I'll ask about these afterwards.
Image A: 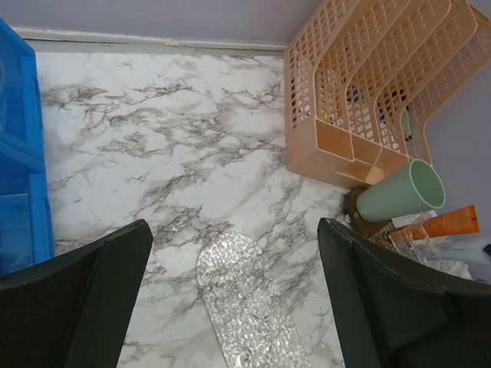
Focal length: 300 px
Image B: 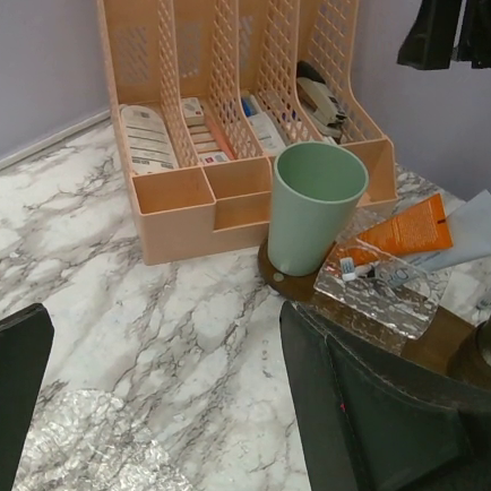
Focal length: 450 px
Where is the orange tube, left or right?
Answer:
right
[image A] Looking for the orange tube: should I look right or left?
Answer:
right
